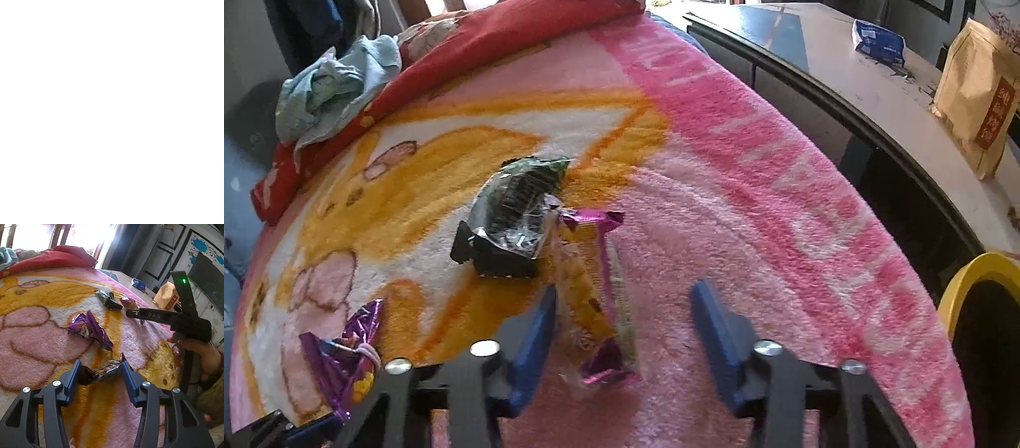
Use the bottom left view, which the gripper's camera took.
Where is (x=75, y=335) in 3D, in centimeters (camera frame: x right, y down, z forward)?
(-5.2, -0.1, 14.3)

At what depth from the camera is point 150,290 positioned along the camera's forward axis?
1.189m

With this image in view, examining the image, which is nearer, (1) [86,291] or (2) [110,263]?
(1) [86,291]

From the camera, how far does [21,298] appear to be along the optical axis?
141 mm

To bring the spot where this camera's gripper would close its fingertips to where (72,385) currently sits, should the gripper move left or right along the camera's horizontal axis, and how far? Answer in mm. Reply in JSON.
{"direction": "left", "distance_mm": 19}

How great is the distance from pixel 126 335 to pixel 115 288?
0.214 m

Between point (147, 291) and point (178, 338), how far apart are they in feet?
3.501

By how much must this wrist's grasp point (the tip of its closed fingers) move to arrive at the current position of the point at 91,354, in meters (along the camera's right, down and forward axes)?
(-0.013, -0.012, 0.006)

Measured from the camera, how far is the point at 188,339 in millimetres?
146

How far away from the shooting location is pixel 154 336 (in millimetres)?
229

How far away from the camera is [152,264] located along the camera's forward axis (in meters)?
1.863

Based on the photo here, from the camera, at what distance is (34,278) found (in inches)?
8.10

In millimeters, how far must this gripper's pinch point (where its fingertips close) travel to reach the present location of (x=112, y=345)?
28

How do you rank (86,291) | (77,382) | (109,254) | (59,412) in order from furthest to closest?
(109,254) > (86,291) > (77,382) > (59,412)

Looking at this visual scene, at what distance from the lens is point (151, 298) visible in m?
0.949

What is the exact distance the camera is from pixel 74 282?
25.8 centimetres

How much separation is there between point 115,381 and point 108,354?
1.57 inches

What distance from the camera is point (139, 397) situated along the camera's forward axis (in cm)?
6.7

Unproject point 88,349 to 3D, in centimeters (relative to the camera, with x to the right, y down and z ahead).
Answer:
(-3.2, 1.8, 13.8)

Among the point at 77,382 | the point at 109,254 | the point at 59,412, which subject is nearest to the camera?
the point at 59,412

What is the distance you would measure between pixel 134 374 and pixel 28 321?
16.1 cm

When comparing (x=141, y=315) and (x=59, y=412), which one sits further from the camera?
(x=141, y=315)

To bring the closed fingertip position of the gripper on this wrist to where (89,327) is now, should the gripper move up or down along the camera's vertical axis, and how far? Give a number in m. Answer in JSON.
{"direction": "up", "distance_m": 0.047}

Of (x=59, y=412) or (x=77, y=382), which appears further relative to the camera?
(x=77, y=382)

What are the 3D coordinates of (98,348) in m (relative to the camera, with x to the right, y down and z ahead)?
(-0.019, 0.018, 0.145)

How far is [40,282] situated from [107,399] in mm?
292

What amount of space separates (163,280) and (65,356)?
252.3 centimetres
